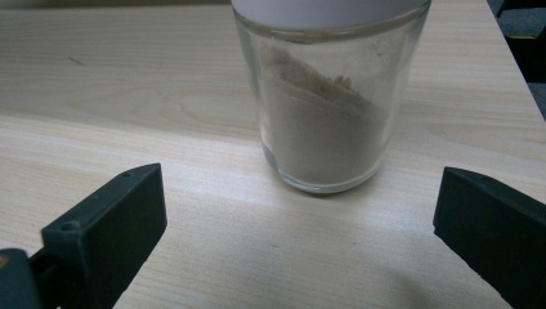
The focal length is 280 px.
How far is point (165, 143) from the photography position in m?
0.160

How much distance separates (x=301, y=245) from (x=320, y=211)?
0.017m

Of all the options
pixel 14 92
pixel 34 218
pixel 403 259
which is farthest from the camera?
pixel 14 92

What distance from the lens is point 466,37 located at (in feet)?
0.611

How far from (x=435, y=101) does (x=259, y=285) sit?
13.3cm

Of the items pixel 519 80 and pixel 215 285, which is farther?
pixel 519 80

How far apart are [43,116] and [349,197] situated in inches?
8.28

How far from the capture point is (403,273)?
4.04 inches

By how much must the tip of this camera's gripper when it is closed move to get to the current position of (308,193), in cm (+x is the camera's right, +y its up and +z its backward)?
(0.8, -1.2, -1.6)

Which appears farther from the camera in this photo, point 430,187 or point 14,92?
point 14,92

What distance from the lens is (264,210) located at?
0.126m

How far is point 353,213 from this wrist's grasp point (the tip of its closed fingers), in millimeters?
33

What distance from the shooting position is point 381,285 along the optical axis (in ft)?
0.332

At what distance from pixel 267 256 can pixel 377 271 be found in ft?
0.140

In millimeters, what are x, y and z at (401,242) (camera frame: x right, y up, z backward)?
(51, -35, -110)

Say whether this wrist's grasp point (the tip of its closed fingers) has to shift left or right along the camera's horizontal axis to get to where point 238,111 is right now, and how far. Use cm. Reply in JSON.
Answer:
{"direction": "left", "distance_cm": 2.9}

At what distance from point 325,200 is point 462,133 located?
0.259ft

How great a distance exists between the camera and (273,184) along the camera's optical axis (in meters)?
0.134

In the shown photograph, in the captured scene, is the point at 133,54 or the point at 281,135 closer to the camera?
the point at 281,135

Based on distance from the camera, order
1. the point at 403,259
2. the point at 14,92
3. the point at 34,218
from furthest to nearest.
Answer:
the point at 14,92
the point at 34,218
the point at 403,259

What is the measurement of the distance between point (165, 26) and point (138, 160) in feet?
0.524

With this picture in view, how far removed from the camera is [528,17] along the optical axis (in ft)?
4.086

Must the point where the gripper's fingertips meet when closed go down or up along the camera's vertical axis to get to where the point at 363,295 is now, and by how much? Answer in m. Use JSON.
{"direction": "down", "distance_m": 0.044}

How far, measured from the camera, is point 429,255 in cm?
10.5

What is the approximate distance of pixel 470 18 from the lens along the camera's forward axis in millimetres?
200

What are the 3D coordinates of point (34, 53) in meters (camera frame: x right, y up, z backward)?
(-0.223, 0.094, -0.260)

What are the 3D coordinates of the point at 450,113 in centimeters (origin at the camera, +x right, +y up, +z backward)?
(9.4, 2.1, -14.7)
